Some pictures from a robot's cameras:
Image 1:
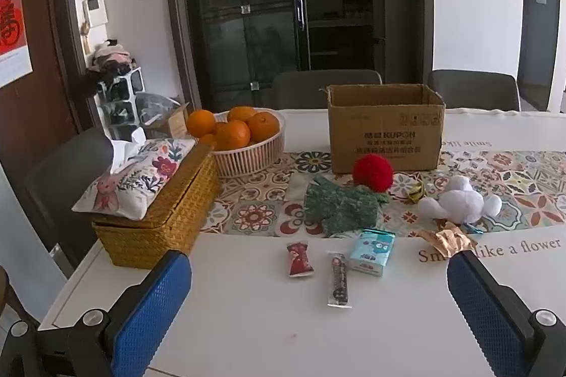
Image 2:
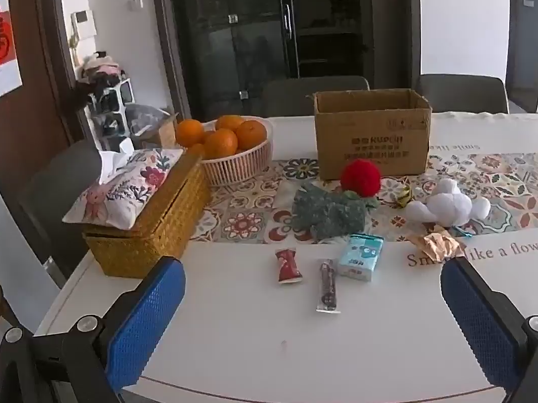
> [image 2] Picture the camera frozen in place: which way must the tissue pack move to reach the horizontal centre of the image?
Left
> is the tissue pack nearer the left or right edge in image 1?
Right
